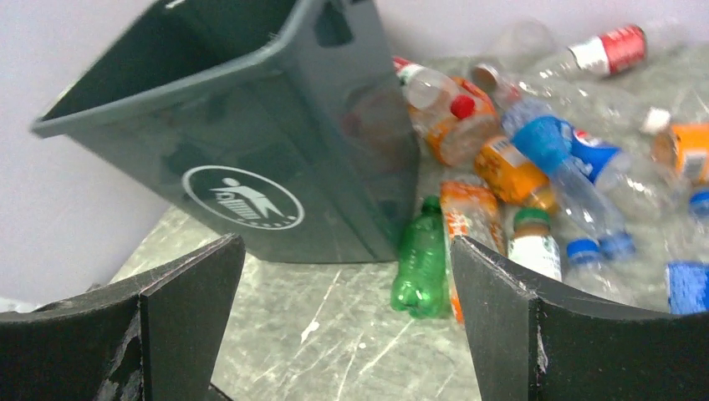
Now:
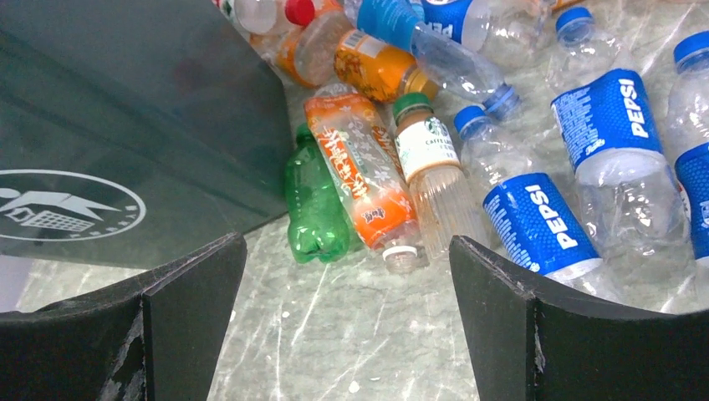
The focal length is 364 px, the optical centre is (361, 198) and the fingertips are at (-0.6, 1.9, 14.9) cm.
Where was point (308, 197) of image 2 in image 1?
[422, 260]
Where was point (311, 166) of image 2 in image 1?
[430, 235]
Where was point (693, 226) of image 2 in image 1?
out of view
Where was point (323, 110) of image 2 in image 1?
[456, 194]
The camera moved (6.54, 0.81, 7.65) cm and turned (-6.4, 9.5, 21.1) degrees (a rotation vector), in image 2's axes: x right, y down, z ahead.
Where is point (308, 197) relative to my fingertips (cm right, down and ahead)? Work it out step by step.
Match in image 1: (422, 260)
Lens distortion: small
Without the rotation = (422, 260) rotated by (6.4, -9.5, -21.1) degrees = (372, 204)
Parallax in x = 372 − 308 = 64 px
Pixels from centre = 372 − 361 = 11 px
Depth = (focal length × move right − pixels from centre × move ahead) / parallax = (364 × 6.54 − 11 × 7.65) / 64 = (2380.56 − 84.15) / 64 = 2296.41 / 64 = 35.9 cm
Right of the camera = (x − centre x) × depth / focal length = (308 − 361) × 35.9 / 364 = -5.2 cm
Down from the camera = (y − centre y) × depth / focal length = (197 − 198) × 35.9 / 364 = -0.1 cm
Offset = (right, down, depth) − fingertips = (-5.2, -0.1, 35.9) − (-0.6, 1.9, 14.9) = (-4.6, -2.0, 21.0) cm
Between the fingers? no
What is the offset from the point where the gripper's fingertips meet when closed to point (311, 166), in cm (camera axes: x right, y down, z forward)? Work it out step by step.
Match in image 1: (430, 235)
Lens distortion: small
Without the rotation = (430, 235) rotated by (6.4, -9.5, -21.1) degrees = (371, 179)
Parallax in x = 371 − 311 = 60 px
Pixels from centre = 371 − 361 = 10 px
Depth = (focal length × move right − pixels from centre × move ahead) / parallax = (364 × 6.54 − 10 × 7.65) / 60 = (2380.56 − 76.5) / 60 = 2304.06 / 60 = 38.4 cm
Right of the camera = (x − centre x) × depth / focal length = (311 − 361) × 38.4 / 364 = -5.3 cm
Down from the camera = (y − centre y) × depth / focal length = (166 − 198) × 38.4 / 364 = -3.4 cm
Offset = (right, down, depth) − fingertips = (-5.3, -3.4, 38.4) − (-0.6, 1.9, 14.9) = (-4.7, -5.3, 23.5) cm
Between the fingers? no
